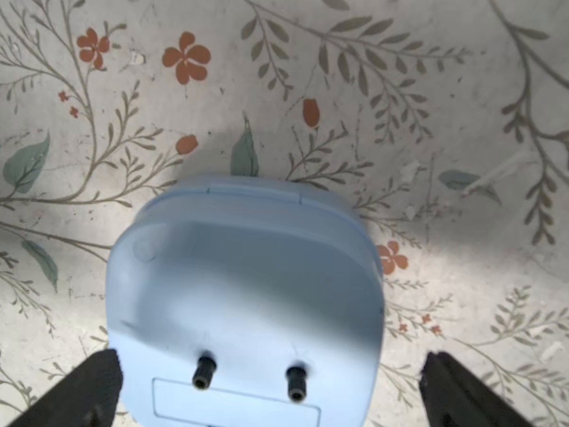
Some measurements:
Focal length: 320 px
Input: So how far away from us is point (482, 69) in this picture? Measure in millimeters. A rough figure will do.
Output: I'd estimate 106 millimeters.
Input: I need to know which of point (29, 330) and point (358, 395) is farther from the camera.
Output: Point (29, 330) is the more distant one.
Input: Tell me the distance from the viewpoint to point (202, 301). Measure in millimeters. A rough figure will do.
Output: Its depth is about 101 millimeters.
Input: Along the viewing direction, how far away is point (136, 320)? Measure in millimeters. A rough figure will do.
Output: Around 104 millimeters.
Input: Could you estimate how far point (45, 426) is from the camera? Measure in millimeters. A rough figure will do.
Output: Looks like 69 millimeters.
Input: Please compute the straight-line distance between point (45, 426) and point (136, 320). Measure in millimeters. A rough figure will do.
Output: It comes to 36 millimeters.
